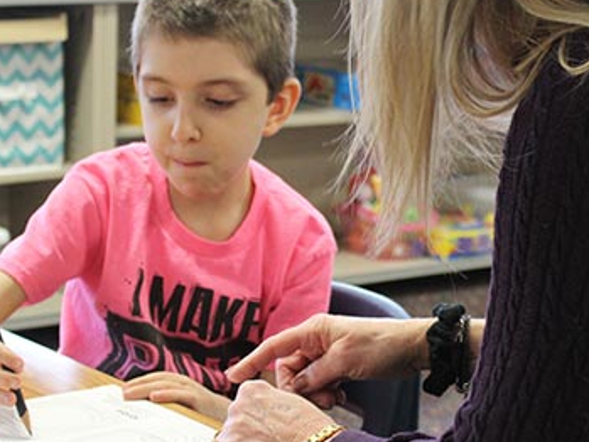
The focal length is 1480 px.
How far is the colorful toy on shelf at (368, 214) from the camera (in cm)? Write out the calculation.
Opposite edges: (340, 217), (433, 218)
Real size: about 25.8 cm
Size in the image = sqrt((433 - 340)^2 + (218 - 217)^2) = 93 px
Depth = focal length * real size / size in the image = 1480 * 25.8 / 93 = 410.6 cm
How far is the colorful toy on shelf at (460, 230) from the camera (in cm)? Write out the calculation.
Opposite edges: (427, 233), (493, 233)
Real size: about 18.8 cm
Size in the image = 493 - 427 = 66 px
Depth = focal length * real size / size in the image = 1480 * 18.8 / 66 = 421.6 cm
